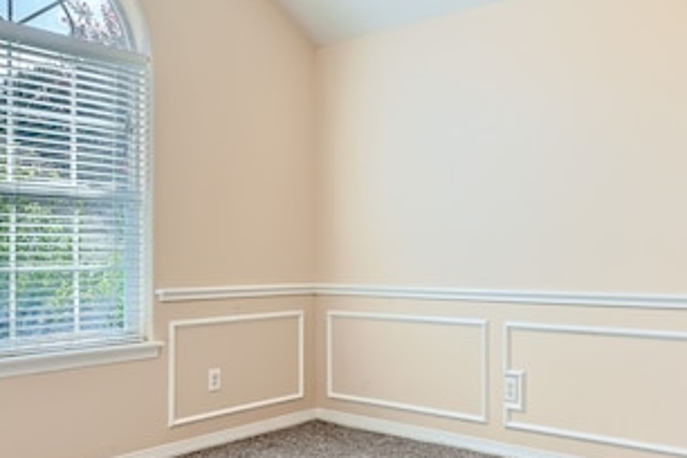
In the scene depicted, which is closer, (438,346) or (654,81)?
(654,81)

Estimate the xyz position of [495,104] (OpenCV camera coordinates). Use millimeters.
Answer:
(881, -714, 3895)

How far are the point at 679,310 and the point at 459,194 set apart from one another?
1.49 m

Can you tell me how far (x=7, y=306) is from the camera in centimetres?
366

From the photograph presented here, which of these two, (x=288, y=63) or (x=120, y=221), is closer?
(x=120, y=221)

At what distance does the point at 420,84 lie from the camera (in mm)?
4310

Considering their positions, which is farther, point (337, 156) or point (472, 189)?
point (337, 156)

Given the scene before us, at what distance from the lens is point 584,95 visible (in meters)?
3.47

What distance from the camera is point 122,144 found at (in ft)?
13.4

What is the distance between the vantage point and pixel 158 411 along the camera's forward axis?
4.09 metres

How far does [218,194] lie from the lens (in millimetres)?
4398

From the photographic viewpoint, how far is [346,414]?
4691mm

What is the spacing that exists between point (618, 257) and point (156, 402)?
8.78ft

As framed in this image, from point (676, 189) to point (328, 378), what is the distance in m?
2.72

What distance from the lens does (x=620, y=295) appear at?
129 inches

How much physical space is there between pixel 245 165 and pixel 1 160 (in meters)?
1.33

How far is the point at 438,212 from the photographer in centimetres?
418

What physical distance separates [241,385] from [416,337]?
3.73ft

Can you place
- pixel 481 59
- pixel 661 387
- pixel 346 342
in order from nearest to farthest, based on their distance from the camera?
pixel 661 387, pixel 481 59, pixel 346 342

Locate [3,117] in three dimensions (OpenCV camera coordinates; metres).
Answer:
(-1.56, -0.51, 3.67)

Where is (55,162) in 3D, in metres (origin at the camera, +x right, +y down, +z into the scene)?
(-1.40, -0.32, 3.84)

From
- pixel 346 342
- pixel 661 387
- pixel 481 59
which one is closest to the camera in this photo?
pixel 661 387

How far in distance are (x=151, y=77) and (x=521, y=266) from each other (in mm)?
2303
